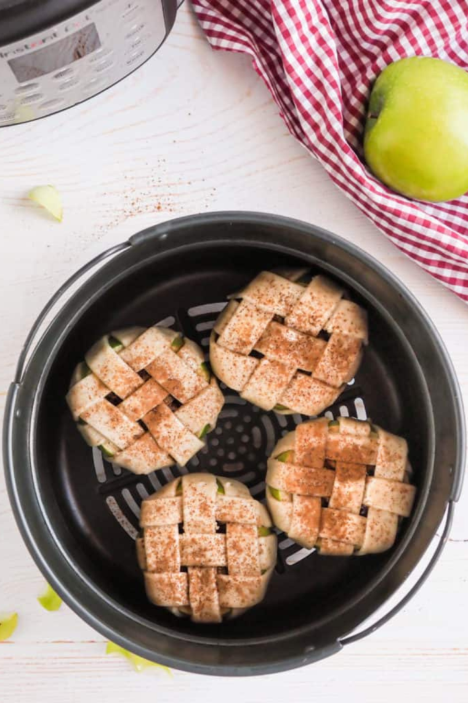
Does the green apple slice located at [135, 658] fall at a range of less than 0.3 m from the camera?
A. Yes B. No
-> B.
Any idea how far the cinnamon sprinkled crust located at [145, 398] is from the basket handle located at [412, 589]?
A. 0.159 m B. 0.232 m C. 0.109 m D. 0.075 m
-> A.
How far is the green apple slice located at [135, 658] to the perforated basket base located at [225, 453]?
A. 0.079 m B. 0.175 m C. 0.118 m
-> C.
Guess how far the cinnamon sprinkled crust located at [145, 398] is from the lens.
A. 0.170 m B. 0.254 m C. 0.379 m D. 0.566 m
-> D.
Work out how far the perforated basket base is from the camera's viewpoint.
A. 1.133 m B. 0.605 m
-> B.
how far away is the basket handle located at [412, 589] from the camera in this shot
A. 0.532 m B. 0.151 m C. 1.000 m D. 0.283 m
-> A.
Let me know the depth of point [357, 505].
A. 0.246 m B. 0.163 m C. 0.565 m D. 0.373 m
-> C.
